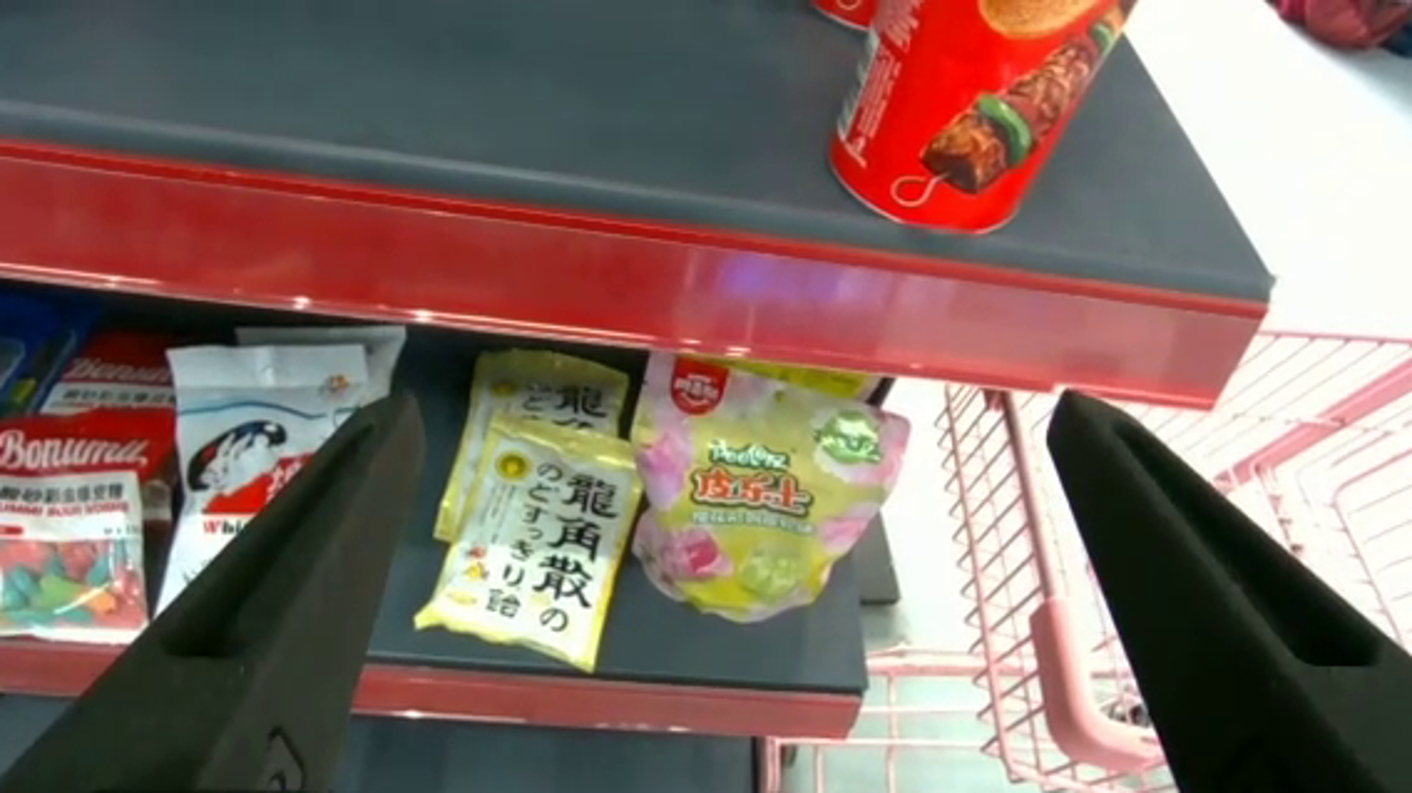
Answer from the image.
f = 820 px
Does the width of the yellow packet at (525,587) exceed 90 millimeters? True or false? True
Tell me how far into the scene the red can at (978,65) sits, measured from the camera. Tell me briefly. Depth: 219 millimeters.
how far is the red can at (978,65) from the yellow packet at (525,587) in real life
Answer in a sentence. The distance is about 466 millimeters.
